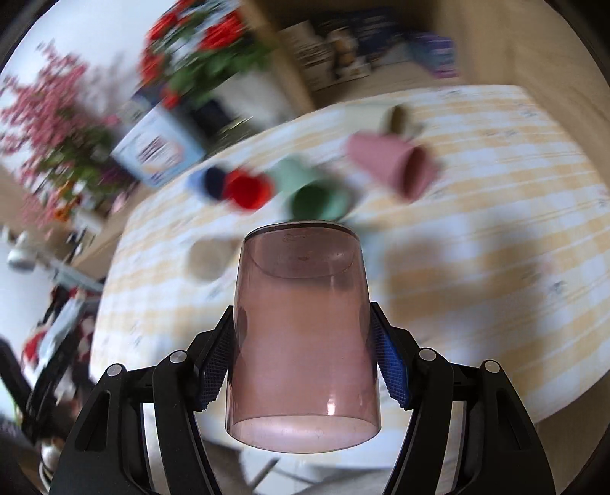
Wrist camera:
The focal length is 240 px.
> Can you tell me whether the checked tablecloth near (477, 267) or the translucent brown cup near (303, 343) is closer to the camera?
The translucent brown cup
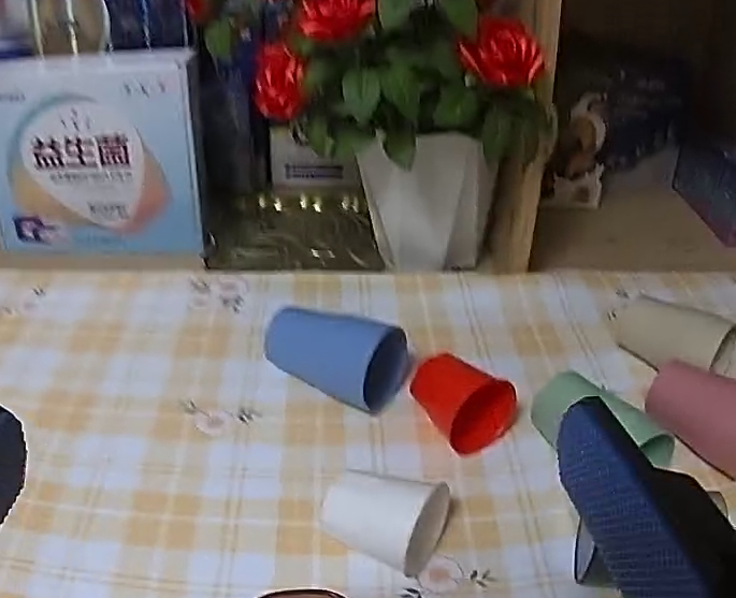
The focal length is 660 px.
> Can you tell me whether the yellow checked table near (132, 521) or the red rose pot near (426, 189) is closer to the camera?
The yellow checked table
